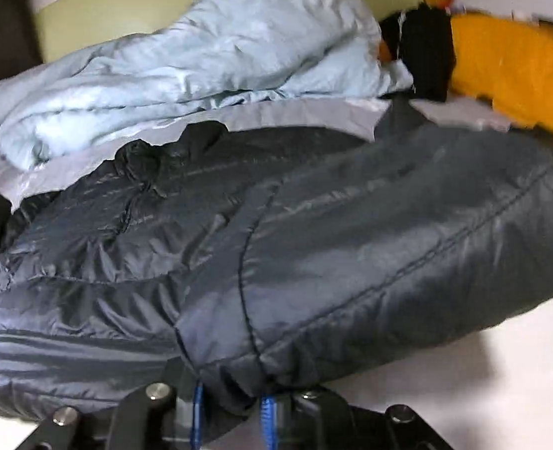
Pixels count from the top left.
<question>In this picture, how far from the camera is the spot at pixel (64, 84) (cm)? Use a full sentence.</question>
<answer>The spot at pixel (64, 84) appears at a camera distance of 60 centimetres.</answer>
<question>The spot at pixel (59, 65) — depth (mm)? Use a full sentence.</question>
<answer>Along the camera's viewing axis, the spot at pixel (59, 65) is 628 millimetres out.</answer>
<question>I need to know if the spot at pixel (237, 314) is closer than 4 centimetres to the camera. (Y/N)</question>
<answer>N</answer>
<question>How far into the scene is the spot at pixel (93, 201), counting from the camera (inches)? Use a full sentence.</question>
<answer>The spot at pixel (93, 201) sits 13 inches from the camera.</answer>
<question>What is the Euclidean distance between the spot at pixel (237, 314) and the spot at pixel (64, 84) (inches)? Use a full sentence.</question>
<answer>Going straight from the spot at pixel (237, 314) to the spot at pixel (64, 84) covers 33 inches.</answer>
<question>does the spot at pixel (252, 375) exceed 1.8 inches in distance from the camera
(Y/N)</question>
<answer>Y</answer>
